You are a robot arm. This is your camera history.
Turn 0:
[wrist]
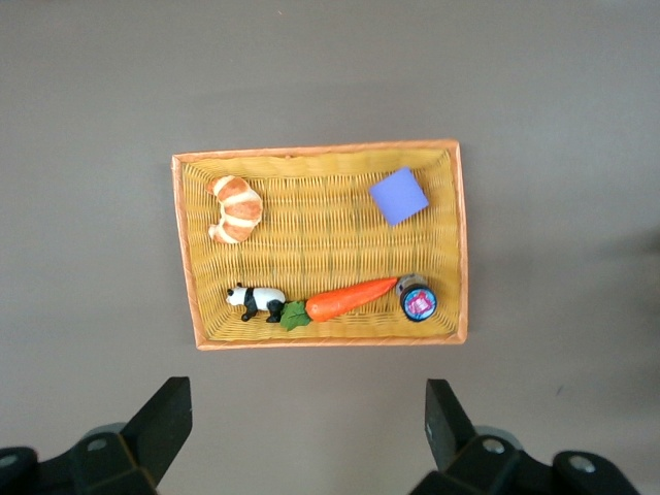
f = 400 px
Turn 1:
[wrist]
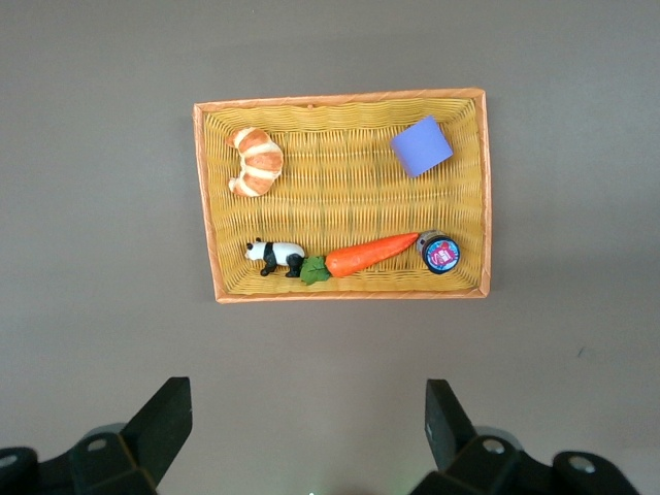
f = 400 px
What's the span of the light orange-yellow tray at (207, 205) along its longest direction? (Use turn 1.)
That's around 0.398 m.
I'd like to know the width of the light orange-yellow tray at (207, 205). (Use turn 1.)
Maybe 0.280 m.
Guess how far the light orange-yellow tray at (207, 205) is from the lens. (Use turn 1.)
About 0.571 m from the camera.
